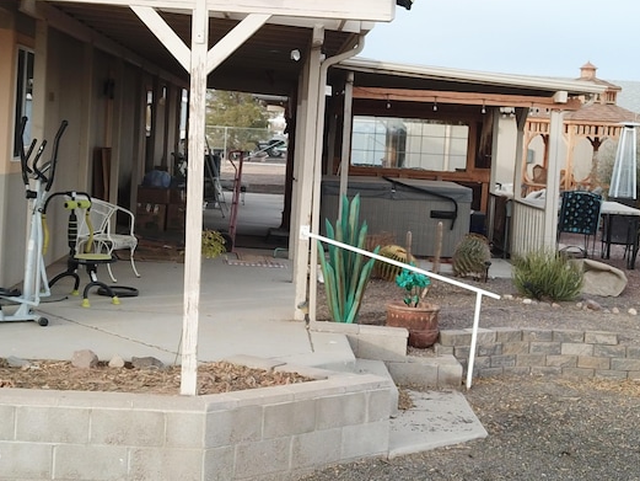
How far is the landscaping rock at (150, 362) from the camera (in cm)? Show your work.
Opposite edges: (131, 364), (164, 364)
Physical size ~ 19.1 cm
Size in the image = 164 - 131 = 33 px
Focal length ~ 940 px
Depth = focal length * physical size / size in the image = 940 * 19.1 / 33 = 544.1 cm
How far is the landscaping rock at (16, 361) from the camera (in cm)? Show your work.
Opposite edges: (5, 361), (31, 363)
Physical size ~ 14.8 cm
Size in the image = sqrt((31 - 5)**2 + (363 - 361)**2) = 26 px
Depth = focal length * physical size / size in the image = 940 * 14.8 / 26 = 535.1 cm
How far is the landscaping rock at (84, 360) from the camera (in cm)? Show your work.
Opposite edges: (71, 359), (98, 359)
Physical size ~ 15.8 cm
Size in the image = 98 - 71 = 27 px
Depth = focal length * physical size / size in the image = 940 * 15.8 / 27 = 550.1 cm
